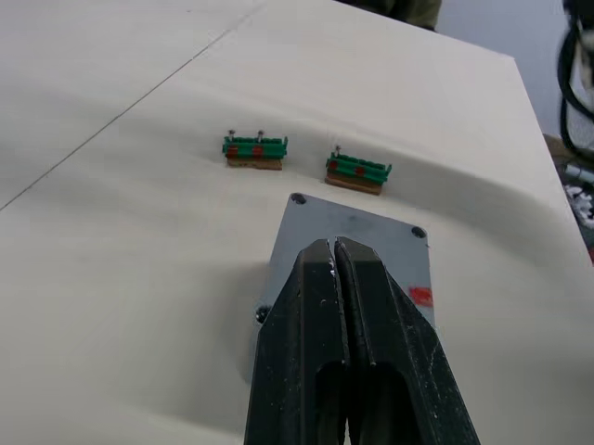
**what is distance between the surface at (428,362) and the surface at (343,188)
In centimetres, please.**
Measured point to point, the surface at (428,362) and the surface at (343,188) are 22.7 cm apart.

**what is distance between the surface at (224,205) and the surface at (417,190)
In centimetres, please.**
Measured point to point, the surface at (224,205) and the surface at (417,190) are 15.7 cm apart.

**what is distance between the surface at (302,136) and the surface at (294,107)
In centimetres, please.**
Measured point to point, the surface at (302,136) and the surface at (294,107) are 4.7 cm apart.

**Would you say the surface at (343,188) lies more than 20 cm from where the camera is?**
yes

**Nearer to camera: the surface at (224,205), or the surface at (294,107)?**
For the surface at (224,205) versus the surface at (294,107), closer to the camera is the surface at (224,205).

